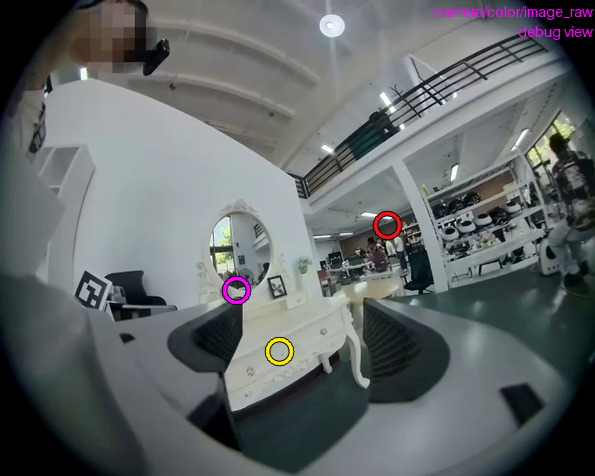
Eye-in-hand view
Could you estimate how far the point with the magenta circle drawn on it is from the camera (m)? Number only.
0.84
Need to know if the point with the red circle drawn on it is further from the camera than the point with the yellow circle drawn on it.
Yes
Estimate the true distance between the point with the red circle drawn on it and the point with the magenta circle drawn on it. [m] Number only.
6.48
